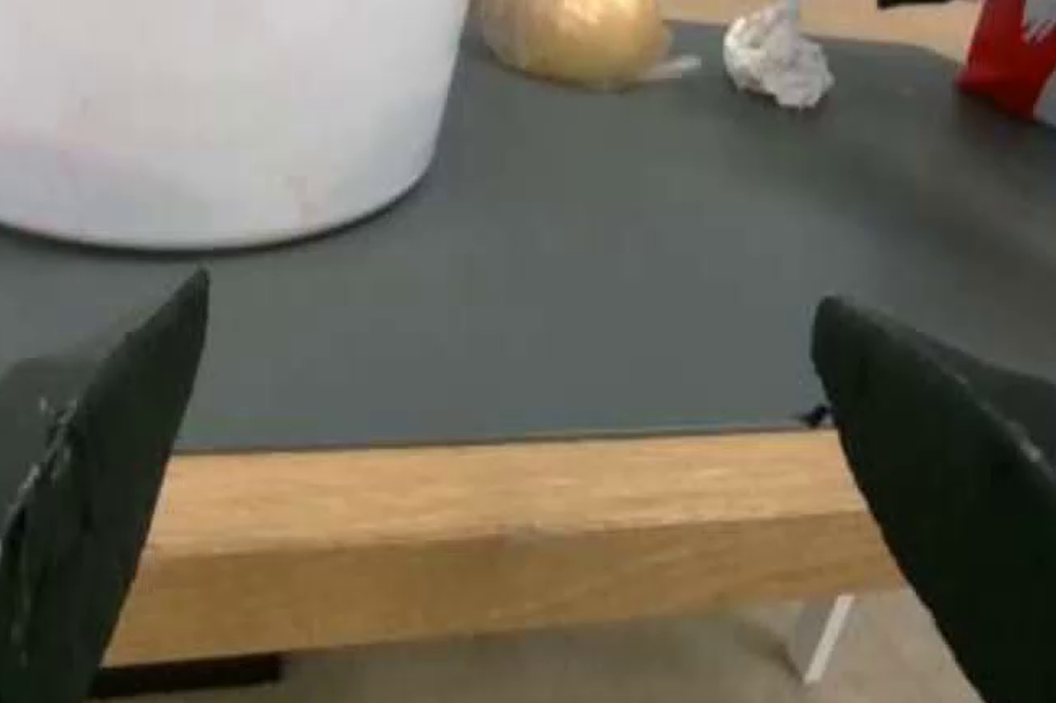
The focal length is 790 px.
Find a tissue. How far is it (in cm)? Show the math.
Position in the image: (778, 54)
Edges: (725, 67), (812, 39)
Size in pixels = √((812 - 725)² + (67 - 39)²) = 91 px
Actual size ≈ 4.8 cm
Depth = focal length × actual size / size in pixels = 790 × 4.8 / 91 = 41.7 cm
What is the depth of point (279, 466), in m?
0.170
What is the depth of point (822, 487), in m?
0.188
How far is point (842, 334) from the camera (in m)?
0.119
